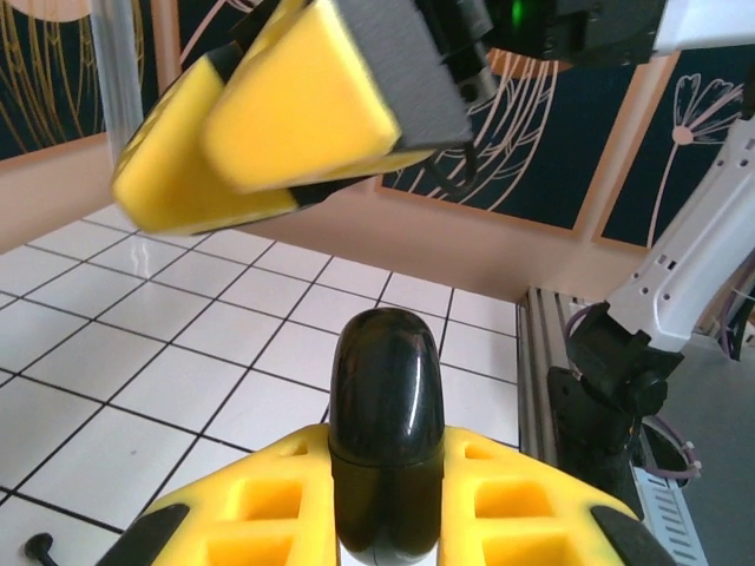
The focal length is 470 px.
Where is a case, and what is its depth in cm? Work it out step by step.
Location: (387, 413)
Edges: (329, 436), (444, 436)
Size in the image = 444 - 329 = 115 px
Physical size ≈ 1.9 cm
Depth = focal length × physical size / size in the image = 470 × 1.9 / 115 = 7.8 cm
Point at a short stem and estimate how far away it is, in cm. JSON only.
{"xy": [40, 547], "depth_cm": 32.4}
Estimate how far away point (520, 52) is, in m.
0.226
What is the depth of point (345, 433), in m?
0.075
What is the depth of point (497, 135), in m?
0.680
